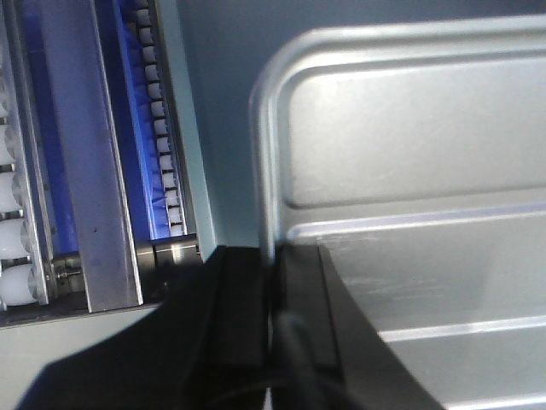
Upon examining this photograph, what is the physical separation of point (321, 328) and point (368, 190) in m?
0.052

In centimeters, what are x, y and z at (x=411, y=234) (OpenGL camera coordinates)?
(4.4, -1.4, -12.6)

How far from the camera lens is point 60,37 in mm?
278

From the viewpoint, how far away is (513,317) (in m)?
0.147

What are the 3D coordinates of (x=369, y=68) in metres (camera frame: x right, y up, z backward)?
(0.027, 0.029, -0.106)

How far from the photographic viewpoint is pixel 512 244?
0.433 feet

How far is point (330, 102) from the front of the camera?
0.109 meters

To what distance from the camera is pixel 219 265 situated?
10.1cm

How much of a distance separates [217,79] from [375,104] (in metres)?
0.189

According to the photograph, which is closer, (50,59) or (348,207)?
(348,207)

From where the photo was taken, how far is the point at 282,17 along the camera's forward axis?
283 mm

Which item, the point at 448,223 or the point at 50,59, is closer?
the point at 448,223

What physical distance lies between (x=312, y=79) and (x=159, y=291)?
0.745 ft

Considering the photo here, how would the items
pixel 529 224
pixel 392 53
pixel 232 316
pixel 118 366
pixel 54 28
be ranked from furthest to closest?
pixel 54 28 > pixel 529 224 > pixel 392 53 > pixel 232 316 > pixel 118 366

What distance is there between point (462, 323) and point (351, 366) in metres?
0.099

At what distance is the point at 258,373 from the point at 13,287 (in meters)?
0.283

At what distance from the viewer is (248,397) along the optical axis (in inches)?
2.93

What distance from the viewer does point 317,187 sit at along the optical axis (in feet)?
0.381

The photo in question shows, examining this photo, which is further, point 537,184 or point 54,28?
point 54,28

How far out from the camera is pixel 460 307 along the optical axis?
14.3 centimetres

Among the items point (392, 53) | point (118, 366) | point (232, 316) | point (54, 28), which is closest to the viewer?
point (118, 366)

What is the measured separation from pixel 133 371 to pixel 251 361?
1.9cm

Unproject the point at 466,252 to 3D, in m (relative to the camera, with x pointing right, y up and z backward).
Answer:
(0.063, -0.020, -0.131)
